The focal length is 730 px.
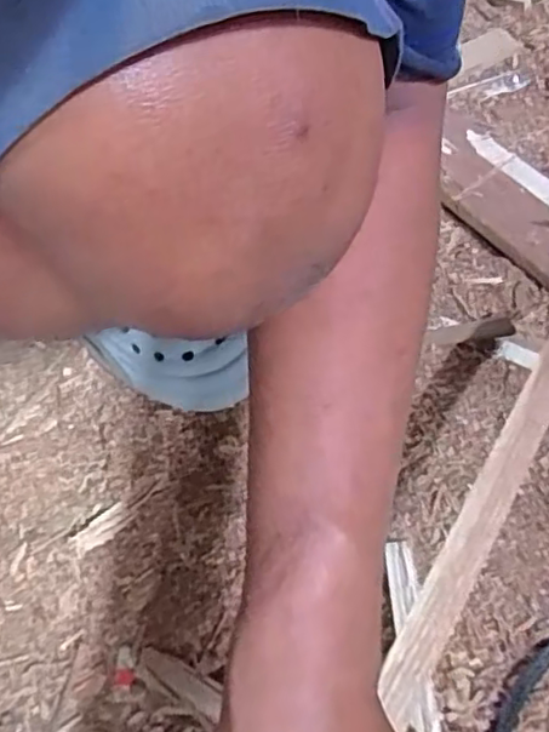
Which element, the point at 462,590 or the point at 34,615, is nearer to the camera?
the point at 462,590

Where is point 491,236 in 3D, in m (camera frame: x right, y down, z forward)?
(0.175, -0.105, 0.573)

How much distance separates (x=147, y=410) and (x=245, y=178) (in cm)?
38.0

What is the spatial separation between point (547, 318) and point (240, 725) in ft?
1.18

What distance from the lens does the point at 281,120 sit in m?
0.16

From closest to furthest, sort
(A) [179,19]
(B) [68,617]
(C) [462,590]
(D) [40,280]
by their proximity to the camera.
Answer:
1. (A) [179,19]
2. (D) [40,280]
3. (C) [462,590]
4. (B) [68,617]

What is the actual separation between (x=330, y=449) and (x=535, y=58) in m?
0.57

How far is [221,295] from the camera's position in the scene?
18.6 cm

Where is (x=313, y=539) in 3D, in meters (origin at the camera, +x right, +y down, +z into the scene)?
(0.015, 0.061, 0.289)

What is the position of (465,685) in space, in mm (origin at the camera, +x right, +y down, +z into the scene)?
(102, 162, 420)

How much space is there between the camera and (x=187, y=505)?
1.618 feet

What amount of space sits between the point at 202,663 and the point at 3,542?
14.8 centimetres

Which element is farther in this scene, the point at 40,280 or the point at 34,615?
the point at 34,615

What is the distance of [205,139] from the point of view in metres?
0.15

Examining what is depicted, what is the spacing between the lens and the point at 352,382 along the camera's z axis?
0.30m

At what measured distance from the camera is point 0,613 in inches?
18.73

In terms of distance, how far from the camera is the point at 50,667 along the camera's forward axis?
462mm

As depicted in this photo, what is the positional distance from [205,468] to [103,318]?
305 millimetres

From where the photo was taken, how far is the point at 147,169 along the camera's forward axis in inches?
5.81

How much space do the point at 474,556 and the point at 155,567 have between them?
19.9 cm

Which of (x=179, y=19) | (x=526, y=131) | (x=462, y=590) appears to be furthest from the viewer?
(x=526, y=131)

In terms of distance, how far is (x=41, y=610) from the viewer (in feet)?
1.56

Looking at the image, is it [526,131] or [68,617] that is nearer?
[68,617]
